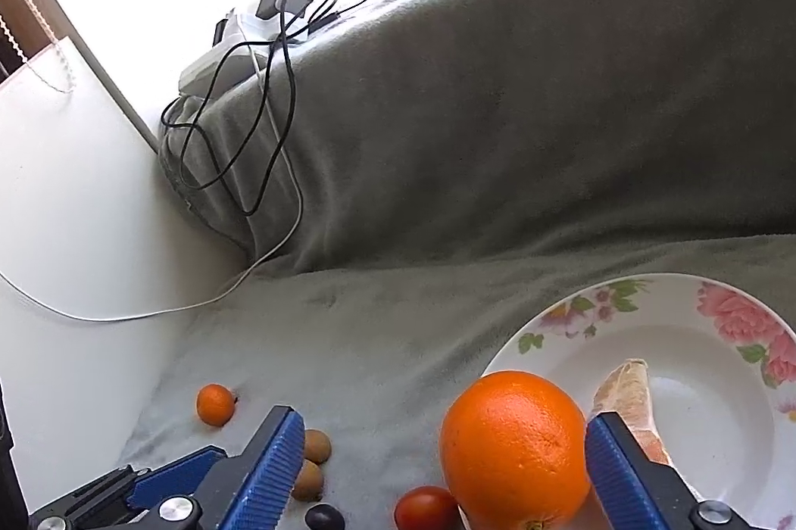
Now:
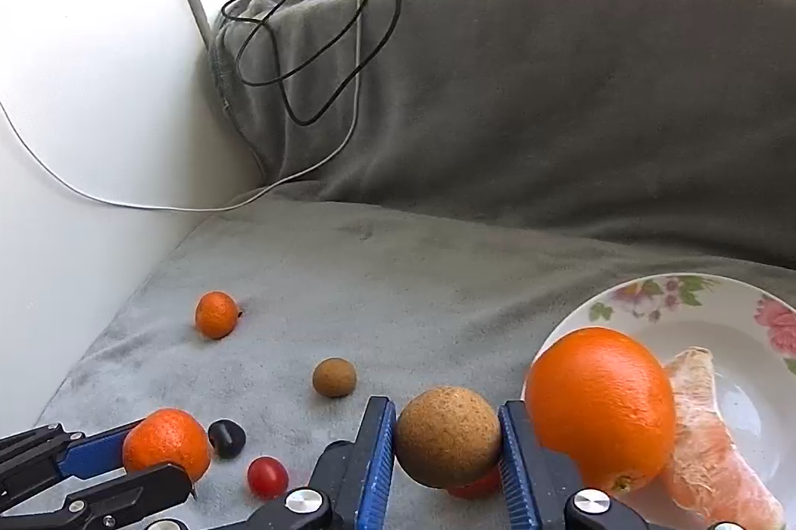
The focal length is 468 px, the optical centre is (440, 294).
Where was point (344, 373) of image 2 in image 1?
[319, 443]
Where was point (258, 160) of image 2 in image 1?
[235, 245]
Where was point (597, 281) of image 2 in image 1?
[537, 303]
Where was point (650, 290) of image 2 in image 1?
[581, 306]
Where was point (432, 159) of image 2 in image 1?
[372, 215]
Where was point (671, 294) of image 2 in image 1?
[604, 305]
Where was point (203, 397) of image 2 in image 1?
hidden
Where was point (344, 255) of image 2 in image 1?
[314, 326]
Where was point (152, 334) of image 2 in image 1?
[169, 430]
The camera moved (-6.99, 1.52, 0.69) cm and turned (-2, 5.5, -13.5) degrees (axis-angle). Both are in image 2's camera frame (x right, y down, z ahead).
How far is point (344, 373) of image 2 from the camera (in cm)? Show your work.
Match in image 1: (319, 443)
Lens distortion: too large to triangulate
Depth ≈ 27.3 cm
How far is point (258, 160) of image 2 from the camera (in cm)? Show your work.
Match in image 1: (235, 245)
Lens distortion: too large to triangulate
Depth ≈ 52.0 cm
